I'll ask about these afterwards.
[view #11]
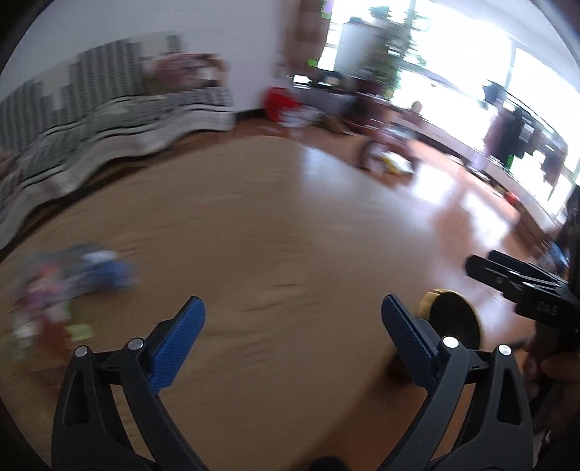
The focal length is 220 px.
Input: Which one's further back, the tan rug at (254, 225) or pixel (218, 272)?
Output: tan rug at (254, 225)
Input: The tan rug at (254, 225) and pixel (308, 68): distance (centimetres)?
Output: 225.0
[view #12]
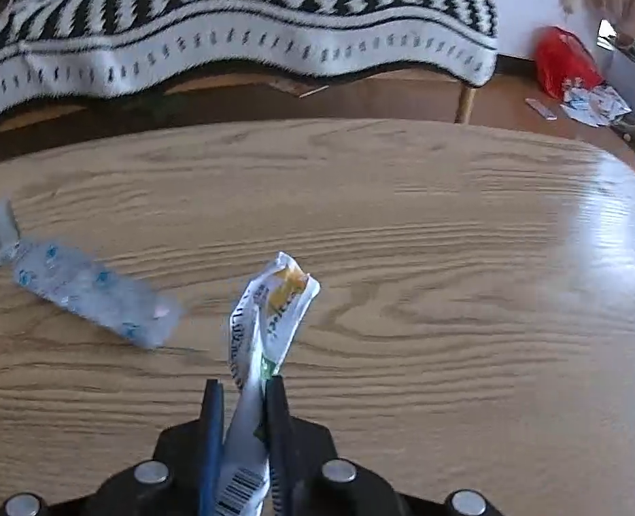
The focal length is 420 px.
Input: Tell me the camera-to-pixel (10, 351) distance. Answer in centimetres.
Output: 17.5
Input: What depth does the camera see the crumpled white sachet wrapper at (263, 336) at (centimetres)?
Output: 12.6
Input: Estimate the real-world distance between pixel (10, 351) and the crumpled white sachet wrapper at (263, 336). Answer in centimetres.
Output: 15.7
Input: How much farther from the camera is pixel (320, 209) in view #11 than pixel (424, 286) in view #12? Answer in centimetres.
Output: 12.1
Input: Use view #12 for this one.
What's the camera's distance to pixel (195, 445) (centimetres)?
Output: 8.1
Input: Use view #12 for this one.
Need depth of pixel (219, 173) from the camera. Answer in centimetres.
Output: 28.9
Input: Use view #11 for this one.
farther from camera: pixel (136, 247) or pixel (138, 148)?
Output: pixel (138, 148)
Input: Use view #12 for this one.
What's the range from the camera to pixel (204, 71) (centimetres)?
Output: 72.5
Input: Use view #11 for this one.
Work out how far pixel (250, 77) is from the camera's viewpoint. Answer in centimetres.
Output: 166.0
